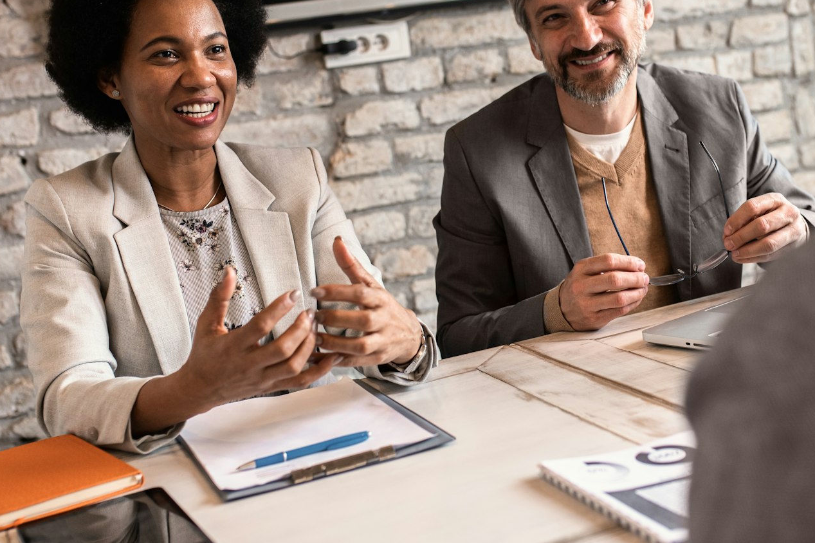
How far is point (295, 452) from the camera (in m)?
1.246
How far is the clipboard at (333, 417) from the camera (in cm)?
119.5
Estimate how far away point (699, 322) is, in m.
1.582
